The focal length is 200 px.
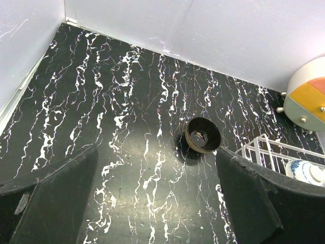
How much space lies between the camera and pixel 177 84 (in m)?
0.73

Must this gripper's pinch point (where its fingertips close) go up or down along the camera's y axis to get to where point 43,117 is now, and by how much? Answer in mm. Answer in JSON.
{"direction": "up", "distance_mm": 35}

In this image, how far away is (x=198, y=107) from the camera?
70.2 centimetres

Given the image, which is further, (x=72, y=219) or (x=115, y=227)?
(x=115, y=227)

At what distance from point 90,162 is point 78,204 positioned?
2.9 centimetres

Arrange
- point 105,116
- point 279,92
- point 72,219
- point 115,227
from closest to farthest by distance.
point 72,219
point 115,227
point 105,116
point 279,92

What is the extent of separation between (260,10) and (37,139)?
0.77 metres

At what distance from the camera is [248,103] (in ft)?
2.65

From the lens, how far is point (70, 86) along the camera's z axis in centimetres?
57.4

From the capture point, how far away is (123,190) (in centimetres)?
48.0

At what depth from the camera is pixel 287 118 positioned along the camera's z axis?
0.85m

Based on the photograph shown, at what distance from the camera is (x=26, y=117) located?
489mm

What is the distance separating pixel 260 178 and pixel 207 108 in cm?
65.0

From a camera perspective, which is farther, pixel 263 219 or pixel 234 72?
pixel 234 72

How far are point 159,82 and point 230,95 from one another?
30.3cm

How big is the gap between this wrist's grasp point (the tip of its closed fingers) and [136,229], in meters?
0.37

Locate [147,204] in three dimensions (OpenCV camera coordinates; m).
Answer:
(-0.028, 0.198, 0.481)

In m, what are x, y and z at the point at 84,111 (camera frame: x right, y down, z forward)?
(-0.206, -0.033, 0.549)

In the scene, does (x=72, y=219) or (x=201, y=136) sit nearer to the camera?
(x=72, y=219)

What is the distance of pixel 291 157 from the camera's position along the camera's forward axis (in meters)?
0.73

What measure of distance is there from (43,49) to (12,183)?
0.65 metres

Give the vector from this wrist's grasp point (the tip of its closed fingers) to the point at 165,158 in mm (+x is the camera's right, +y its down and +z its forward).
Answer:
(20, 79, 411)

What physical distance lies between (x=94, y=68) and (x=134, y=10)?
0.24 metres

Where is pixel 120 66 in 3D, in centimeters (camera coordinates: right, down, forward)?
(-13.2, -19.7, 67.9)

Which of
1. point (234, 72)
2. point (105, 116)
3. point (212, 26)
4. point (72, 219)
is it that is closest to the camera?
point (72, 219)

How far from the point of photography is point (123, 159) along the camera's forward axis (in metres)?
0.52

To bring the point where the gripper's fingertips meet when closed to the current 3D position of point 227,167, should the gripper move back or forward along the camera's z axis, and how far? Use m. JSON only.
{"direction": "back", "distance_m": 0.028}
